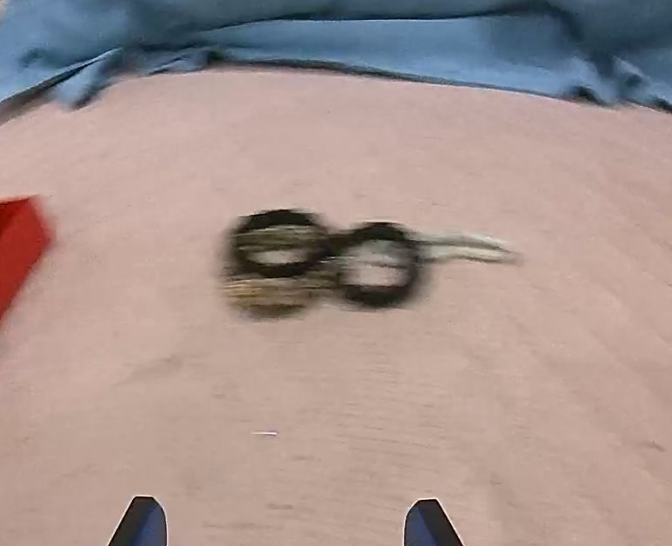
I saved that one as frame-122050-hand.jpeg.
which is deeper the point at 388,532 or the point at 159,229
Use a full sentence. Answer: Ranking the point at 388,532 and the point at 159,229 by depth, the farther comes out as the point at 159,229.
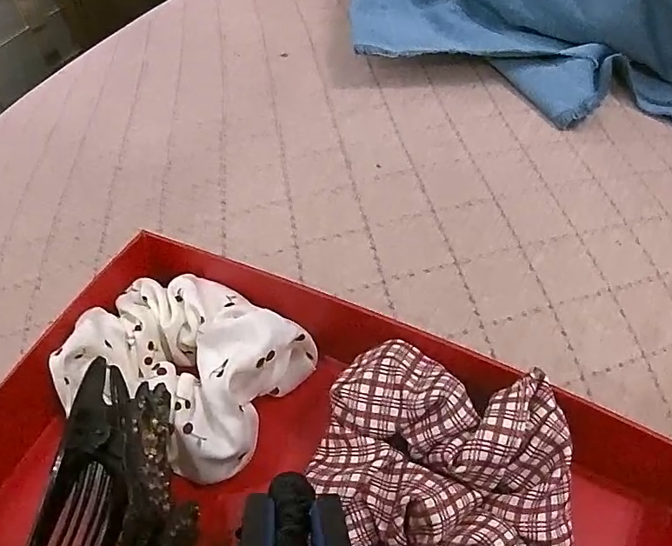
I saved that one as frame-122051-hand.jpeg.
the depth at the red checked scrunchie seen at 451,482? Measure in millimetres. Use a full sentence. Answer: From the lens, the red checked scrunchie seen at 451,482 is about 135 mm away.
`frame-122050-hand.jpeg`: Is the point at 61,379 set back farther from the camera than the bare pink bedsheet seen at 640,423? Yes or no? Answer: Yes
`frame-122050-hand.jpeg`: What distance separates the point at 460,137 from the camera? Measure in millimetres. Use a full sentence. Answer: The point at 460,137 sits 376 mm from the camera.
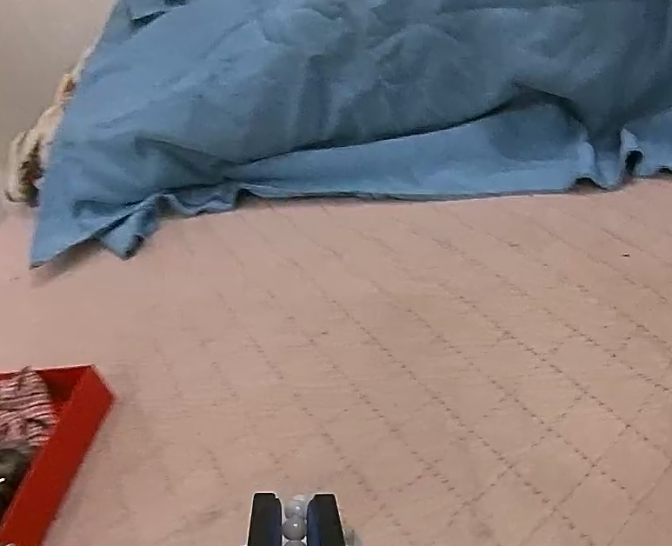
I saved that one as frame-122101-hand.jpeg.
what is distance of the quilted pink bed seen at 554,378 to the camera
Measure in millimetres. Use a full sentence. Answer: The distance from the camera to the quilted pink bed seen at 554,378 comes out to 294 mm.
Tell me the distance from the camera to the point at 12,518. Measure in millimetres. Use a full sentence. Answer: In camera coordinates, the point at 12,518 has a depth of 261 mm.
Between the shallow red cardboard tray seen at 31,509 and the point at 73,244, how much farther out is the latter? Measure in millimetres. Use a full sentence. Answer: From the camera, the point at 73,244 is more distant than the shallow red cardboard tray seen at 31,509 by 355 mm.
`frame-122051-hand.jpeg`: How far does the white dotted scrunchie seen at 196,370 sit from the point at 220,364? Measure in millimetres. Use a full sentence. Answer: The Euclidean distance from the point at 220,364 to the white dotted scrunchie seen at 196,370 measures 17 mm.
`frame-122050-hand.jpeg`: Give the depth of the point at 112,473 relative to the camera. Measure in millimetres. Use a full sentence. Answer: The point at 112,473 is at a depth of 199 mm.
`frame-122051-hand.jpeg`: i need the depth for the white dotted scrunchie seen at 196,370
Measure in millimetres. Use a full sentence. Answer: The white dotted scrunchie seen at 196,370 lies at roughly 171 mm from the camera.
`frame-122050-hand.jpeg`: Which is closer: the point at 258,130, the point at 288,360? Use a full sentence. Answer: Of the point at 258,130 and the point at 288,360, the one in front from the camera's view is the point at 288,360.
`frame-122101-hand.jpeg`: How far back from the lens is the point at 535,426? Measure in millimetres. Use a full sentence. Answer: Along the camera's viewing axis, the point at 535,426 is 272 mm out.
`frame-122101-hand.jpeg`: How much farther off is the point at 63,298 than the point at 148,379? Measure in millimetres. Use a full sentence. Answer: Relative to the point at 148,379, the point at 63,298 is further back by 160 mm.
